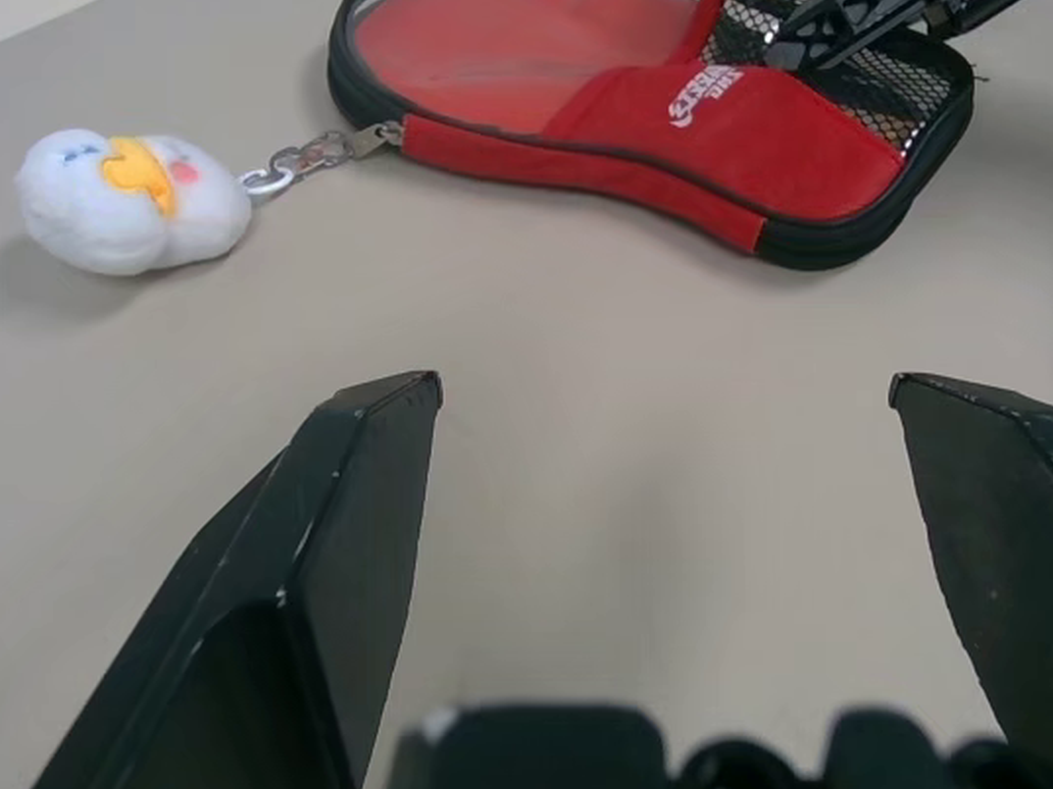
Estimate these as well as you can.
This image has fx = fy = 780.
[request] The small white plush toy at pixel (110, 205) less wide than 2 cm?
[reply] no
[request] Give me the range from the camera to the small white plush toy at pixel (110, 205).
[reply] 229 mm
